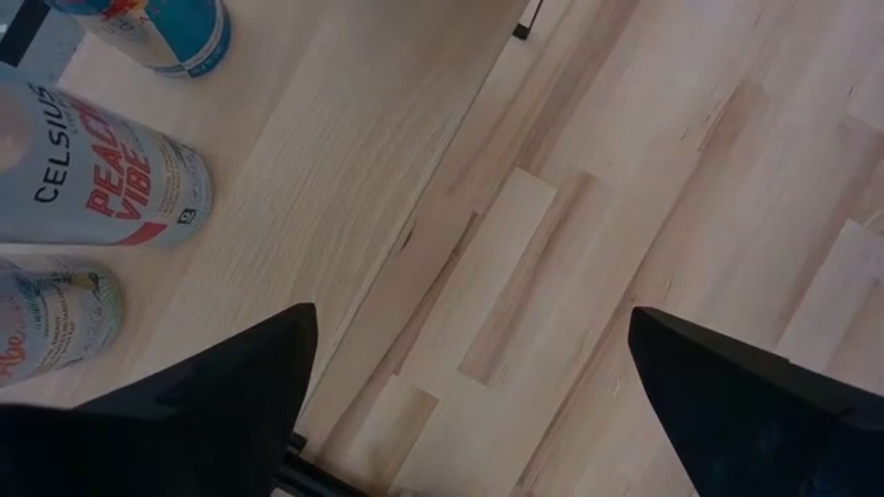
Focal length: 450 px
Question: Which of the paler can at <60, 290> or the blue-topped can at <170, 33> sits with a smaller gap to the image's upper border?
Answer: the blue-topped can

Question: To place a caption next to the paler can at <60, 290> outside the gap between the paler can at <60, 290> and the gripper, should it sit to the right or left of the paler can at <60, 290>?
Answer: left

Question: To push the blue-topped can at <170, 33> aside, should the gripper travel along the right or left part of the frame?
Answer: left

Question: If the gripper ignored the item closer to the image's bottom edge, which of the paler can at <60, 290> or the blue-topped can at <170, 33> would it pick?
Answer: the blue-topped can

